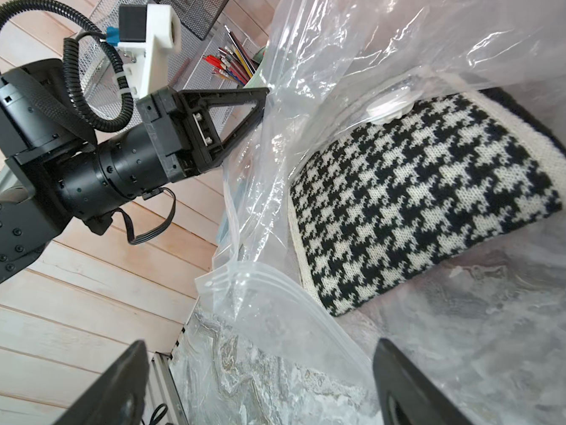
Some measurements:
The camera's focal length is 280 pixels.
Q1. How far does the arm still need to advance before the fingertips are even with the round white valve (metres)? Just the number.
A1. 0.208

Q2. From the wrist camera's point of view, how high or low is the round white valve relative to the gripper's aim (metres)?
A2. up: 0.039

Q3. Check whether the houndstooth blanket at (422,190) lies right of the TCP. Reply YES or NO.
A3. YES

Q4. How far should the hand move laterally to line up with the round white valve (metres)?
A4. right: 0.114

